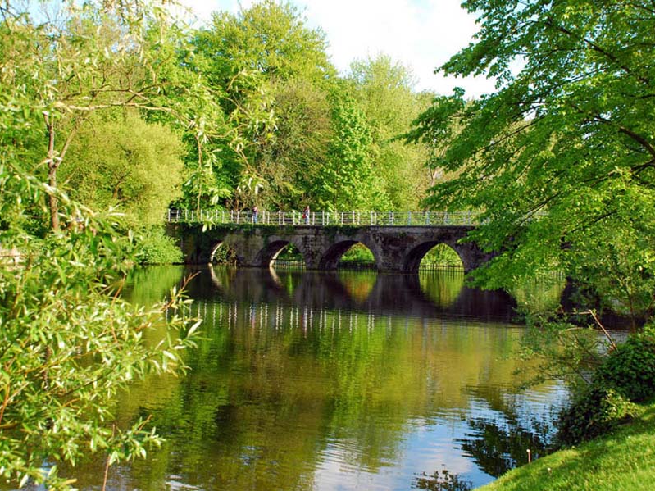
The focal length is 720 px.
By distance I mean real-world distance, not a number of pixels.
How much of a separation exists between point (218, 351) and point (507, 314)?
1352 centimetres

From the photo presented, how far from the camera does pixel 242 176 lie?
650 centimetres

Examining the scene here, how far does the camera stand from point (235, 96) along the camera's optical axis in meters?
49.1

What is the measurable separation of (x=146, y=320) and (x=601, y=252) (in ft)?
27.3

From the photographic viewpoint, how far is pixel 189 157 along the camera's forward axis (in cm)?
5239

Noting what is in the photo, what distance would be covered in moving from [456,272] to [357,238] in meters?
9.31

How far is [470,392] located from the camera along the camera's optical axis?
14.4m

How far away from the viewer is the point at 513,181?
15142 millimetres

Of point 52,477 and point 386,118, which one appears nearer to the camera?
point 52,477

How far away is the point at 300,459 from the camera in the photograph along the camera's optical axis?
10.4 meters

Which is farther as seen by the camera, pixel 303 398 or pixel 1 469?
pixel 303 398

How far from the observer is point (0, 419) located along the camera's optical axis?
5.48 meters

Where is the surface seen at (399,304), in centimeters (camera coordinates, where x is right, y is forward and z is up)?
(298, 2965, -244)

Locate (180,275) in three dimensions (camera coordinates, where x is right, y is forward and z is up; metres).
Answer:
(-8.67, 42.42, -1.74)

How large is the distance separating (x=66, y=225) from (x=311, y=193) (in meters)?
49.4

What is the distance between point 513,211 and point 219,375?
7.28m

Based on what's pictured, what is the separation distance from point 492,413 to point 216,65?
4512 centimetres

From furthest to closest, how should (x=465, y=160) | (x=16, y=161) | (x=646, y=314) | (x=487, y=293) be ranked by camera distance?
(x=487, y=293), (x=465, y=160), (x=646, y=314), (x=16, y=161)

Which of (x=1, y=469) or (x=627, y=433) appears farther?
(x=627, y=433)

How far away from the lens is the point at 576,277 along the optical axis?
1193 centimetres

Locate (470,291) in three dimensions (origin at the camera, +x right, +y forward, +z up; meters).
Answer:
(7.39, 37.14, -2.38)

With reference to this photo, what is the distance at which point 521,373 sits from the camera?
51.8ft

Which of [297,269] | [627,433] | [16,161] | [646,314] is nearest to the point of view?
[16,161]
